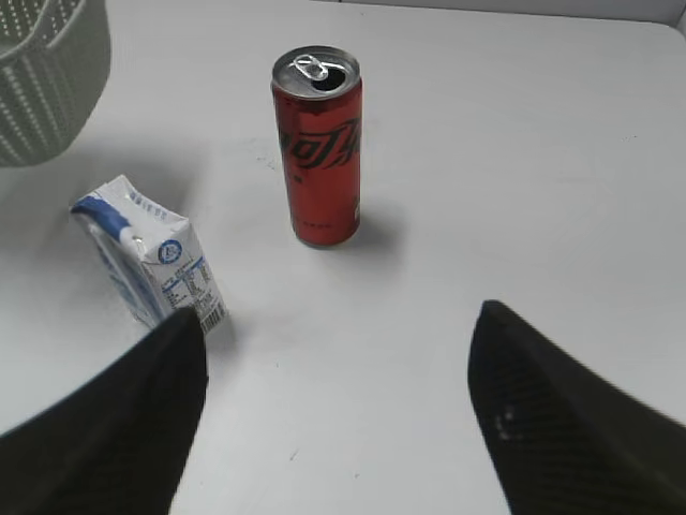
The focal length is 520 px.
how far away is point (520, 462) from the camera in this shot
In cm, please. 9.6
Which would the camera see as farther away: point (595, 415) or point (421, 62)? point (421, 62)
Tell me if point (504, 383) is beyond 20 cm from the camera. No
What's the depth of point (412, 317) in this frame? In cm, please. 36.2
